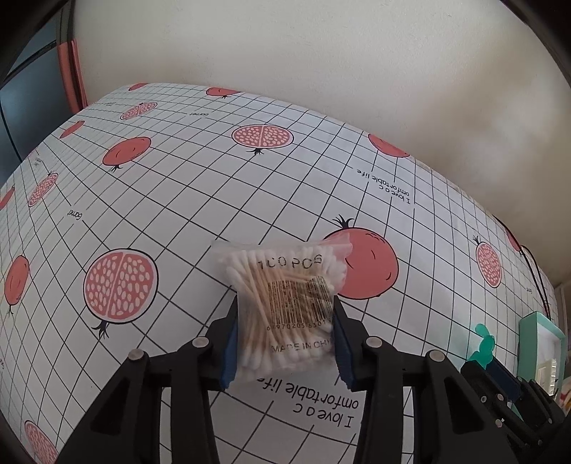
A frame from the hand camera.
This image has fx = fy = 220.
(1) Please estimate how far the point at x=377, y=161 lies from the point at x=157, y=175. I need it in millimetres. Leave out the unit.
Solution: 243
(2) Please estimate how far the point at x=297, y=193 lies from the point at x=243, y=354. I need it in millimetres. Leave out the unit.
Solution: 136
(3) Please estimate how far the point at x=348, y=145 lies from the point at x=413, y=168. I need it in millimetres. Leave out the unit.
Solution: 95
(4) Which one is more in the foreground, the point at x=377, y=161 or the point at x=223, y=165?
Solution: point at x=223, y=165
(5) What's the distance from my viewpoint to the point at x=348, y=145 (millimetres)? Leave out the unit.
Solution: 244
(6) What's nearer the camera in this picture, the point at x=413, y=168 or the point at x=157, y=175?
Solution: point at x=157, y=175
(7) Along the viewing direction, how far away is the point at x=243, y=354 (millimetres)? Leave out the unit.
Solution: 95
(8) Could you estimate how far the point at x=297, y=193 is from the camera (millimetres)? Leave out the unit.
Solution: 186
